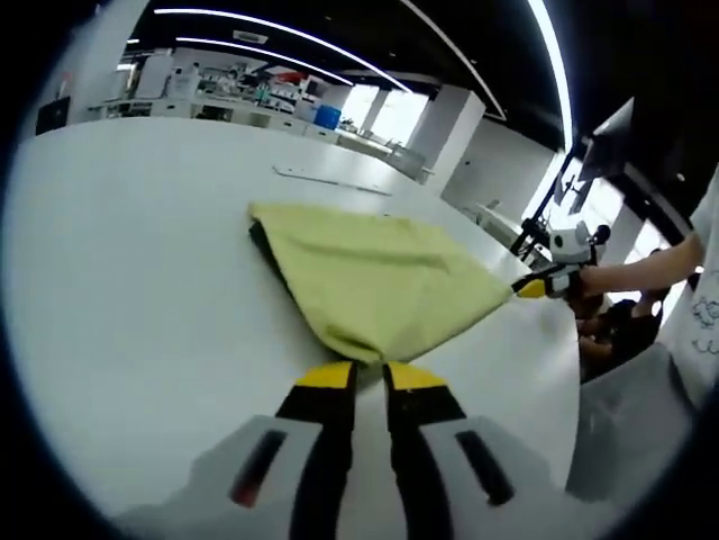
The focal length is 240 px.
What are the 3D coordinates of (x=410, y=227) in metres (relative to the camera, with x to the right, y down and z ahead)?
(0.071, -0.061, 0.391)

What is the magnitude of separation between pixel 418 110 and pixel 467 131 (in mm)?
1573

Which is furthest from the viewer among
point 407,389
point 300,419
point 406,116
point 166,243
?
point 406,116

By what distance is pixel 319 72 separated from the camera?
5.27 meters

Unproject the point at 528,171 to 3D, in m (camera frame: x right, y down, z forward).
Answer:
(3.317, -1.910, 3.812)

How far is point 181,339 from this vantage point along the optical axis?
10.0cm

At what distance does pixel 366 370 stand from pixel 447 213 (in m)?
0.71

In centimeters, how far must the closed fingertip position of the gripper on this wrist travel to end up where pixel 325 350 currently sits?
3.3

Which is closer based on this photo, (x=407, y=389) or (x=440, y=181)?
(x=407, y=389)

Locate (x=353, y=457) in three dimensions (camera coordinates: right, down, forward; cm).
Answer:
(-0.8, 9.9, 9.2)

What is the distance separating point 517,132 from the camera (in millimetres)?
3802

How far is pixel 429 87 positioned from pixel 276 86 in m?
3.66

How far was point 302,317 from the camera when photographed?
16.0cm

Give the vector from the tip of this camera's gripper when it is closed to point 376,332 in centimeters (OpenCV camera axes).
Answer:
(0.8, -0.3, 3.4)

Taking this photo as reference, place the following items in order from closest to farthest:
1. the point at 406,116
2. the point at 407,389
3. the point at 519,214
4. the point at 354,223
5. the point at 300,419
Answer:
the point at 300,419 → the point at 407,389 → the point at 354,223 → the point at 519,214 → the point at 406,116

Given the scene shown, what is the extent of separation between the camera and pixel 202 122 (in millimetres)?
576

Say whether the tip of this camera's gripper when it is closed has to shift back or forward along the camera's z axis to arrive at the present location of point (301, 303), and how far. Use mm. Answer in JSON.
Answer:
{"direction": "forward", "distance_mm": 25}

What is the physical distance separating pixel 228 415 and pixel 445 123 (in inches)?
190.27

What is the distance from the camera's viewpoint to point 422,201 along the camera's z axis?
2.301 feet

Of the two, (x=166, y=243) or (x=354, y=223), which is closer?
(x=166, y=243)

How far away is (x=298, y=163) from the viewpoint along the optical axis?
49.0 cm

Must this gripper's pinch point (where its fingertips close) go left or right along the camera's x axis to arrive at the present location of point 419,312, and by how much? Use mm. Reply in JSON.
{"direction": "right", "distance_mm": 49}

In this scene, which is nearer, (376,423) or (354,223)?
(376,423)

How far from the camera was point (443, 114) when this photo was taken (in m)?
3.76

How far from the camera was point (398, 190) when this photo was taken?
68.3cm

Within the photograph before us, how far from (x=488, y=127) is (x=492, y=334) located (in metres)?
5.68

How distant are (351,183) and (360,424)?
48.6 cm
